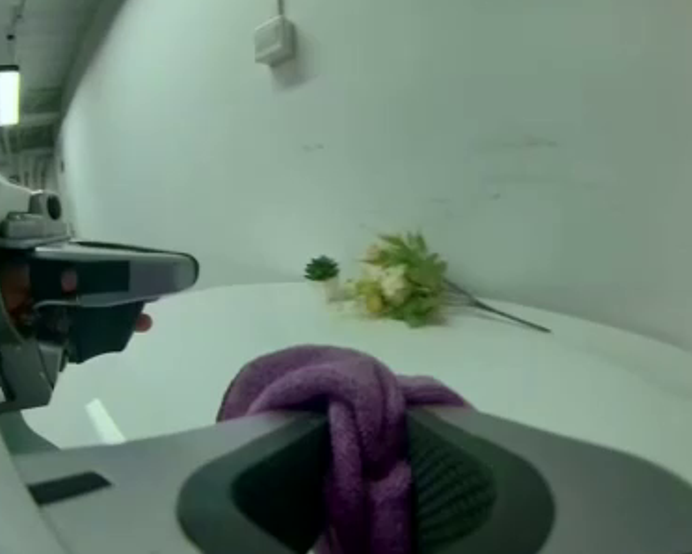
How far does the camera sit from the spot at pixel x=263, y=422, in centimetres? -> It's 8.8 centimetres away.
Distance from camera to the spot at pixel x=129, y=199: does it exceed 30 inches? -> Yes.
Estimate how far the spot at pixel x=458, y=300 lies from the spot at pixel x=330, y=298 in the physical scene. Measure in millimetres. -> It comes to 246 millimetres.
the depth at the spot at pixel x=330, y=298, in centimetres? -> 55.8 centimetres from the camera.
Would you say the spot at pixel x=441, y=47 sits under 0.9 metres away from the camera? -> Yes.
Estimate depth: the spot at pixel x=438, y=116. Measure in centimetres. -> Depth: 42.1 centimetres.
